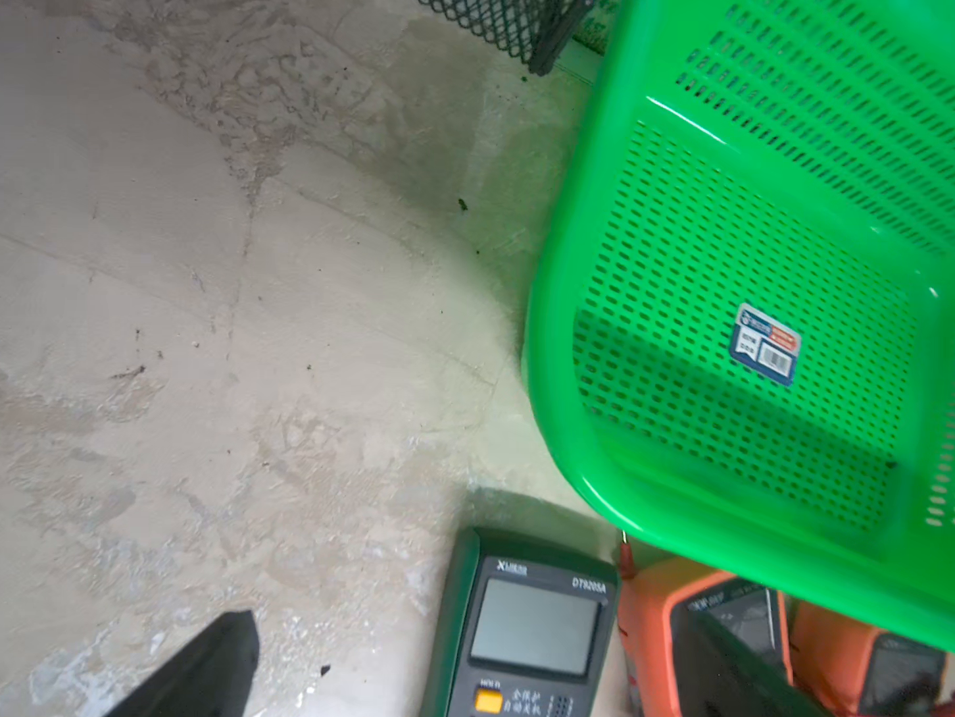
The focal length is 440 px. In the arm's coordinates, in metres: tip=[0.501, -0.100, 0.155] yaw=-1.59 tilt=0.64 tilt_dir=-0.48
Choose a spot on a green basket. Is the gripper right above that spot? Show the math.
Green basket: pixel (832, 162)
Where the gripper would land: (385, 517)
Gap right in the picture: about 0.264 m
Gap up in the picture: about 0.192 m
Picture right, in the arm's axes = (cos(yaw), sin(yaw)) = (cos(-1.59), sin(-1.59)) = (-0.019, -1.000)
Picture up, in the arm's axes = (-sin(yaw), cos(yaw)) = (1.000, -0.019)
Move = gap right * picture right + gap up * picture up = 0.264 * (-0.019, -1.000) + 0.192 * (1.000, -0.019) = (0.187, -0.268) m
Goal = tip + move = (0.501, -0.100) + (0.187, -0.268) = (0.688, -0.368) m
Distance to move = sqrt(0.187^2 + (-0.268)^2) = 0.327 m
Lined up (within 0.02 m)? 0.327 >= 0.02, so no
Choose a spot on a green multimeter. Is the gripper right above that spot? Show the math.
Green multimeter: pixel (525, 623)
Where the gripper would land: (385, 517)
Gap right in the picture: about 0.063 m
Gap up in the picture: about -0.046 m
Picture right, in the arm's axes = (cos(yaw), sin(yaw)) = (cos(-1.59), sin(-1.59)) = (-0.019, -1.000)
Picture up, in the arm's axes = (-sin(yaw), cos(yaw)) = (1.000, -0.019)
Move = gap right * picture right + gap up * picture up = 0.063 * (-0.019, -1.000) + (-0.046) * (1.000, -0.019) = (-0.047, -0.062) m
Goal = tip + move = (0.501, -0.100) + (-0.047, -0.062) = (0.454, -0.162) m
Distance to move = sqrt((-0.047)^2 + (-0.062)^2) = 0.078 m
Lined up (within 0.02 m)? 0.078 >= 0.02, so no
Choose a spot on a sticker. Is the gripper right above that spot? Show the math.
Sticker: pixel (766, 344)
Where the gripper would land: (385, 517)
Gap right in the picture: about 0.238 m
Gap up in the picture: about 0.091 m
Picture right, in the arm's axes = (cos(yaw), sin(yaw)) = (cos(-1.59), sin(-1.59)) = (-0.019, -1.000)
Picture up, in the arm's axes = (-sin(yaw), cos(yaw)) = (1.000, -0.019)
Move = gap right * picture right + gap up * picture up = 0.238 * (-0.019, -1.000) + 0.091 * (1.000, -0.019) = (0.086, -0.240) m
Goal = tip + move = (0.501, -0.100) + (0.086, -0.240) = (0.587, -0.340) m
Distance to move = sqrt(0.086^2 + (-0.240)^2) = 0.255 m
Lined up (within 0.02 m)? 0.255 >= 0.02, so no
